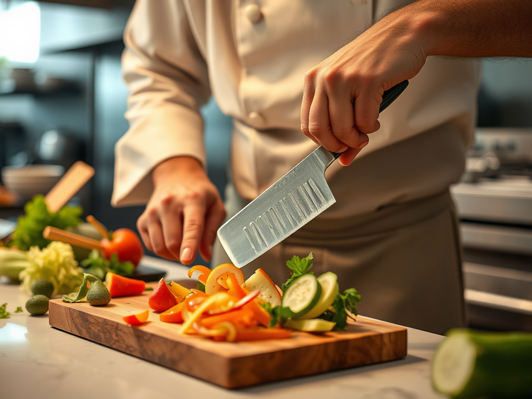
The width across the chef's knife works out to 63 mm.
When the sliced vegetable pile at 255,303 and the green herb garnish at 40,222 are compared by distance to the camera, the closer is the sliced vegetable pile.
From the camera's viewpoint, the farther of the sliced carrot at 261,334 and the chef's knife is the chef's knife.
The estimate for the length of the chef's knife is 306 mm.
Physically, the sliced vegetable pile at 255,303 is about 263 mm in length.
